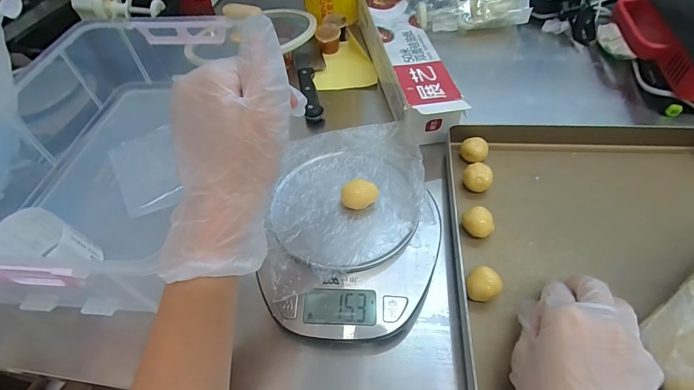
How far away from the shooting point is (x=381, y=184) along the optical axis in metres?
0.340

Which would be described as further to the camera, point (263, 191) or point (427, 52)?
point (427, 52)

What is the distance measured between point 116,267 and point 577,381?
0.960 ft

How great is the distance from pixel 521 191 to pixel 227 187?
0.296 m

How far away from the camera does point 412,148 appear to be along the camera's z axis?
1.171 feet

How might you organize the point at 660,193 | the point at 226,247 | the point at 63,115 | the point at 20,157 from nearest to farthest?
the point at 226,247 → the point at 660,193 → the point at 20,157 → the point at 63,115

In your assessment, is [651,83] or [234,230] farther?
[651,83]

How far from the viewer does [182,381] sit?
0.715 ft

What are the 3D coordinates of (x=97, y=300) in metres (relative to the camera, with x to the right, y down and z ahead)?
(-0.212, 0.089, 0.302)

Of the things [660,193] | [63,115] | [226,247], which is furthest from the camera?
[63,115]

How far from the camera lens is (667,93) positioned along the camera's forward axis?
0.422 m

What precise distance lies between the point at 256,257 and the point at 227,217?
0.105 feet

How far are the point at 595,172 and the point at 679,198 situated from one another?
0.072m

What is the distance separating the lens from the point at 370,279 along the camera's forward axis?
0.293 metres

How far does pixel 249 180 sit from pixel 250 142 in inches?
0.89

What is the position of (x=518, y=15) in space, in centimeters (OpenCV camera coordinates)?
(25.8, -27.0, 53.4)

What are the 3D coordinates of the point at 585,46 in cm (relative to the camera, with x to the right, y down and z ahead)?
(35.8, -22.3, 53.3)

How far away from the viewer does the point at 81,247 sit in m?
0.321

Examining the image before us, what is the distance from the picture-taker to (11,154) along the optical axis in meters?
0.402

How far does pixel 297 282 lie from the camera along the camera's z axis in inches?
10.99

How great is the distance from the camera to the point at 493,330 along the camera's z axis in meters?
0.281

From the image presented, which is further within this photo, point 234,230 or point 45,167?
point 45,167

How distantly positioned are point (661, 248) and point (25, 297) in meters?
0.556
